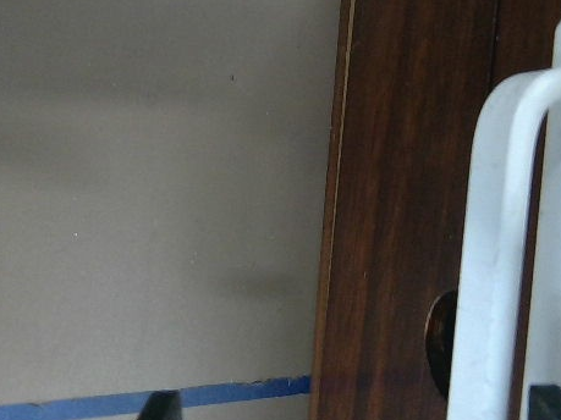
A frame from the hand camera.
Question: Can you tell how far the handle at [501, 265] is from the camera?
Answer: approx. 123 millimeters

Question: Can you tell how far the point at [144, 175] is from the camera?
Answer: approx. 258 millimeters

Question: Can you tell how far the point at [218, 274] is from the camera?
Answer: approx. 276 millimeters

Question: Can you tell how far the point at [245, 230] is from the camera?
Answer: approx. 278 millimeters

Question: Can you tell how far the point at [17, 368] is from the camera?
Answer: approx. 250 millimeters

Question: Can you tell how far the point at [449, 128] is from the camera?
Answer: approx. 198 millimeters

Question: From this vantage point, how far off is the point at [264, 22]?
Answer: approx. 268 millimeters

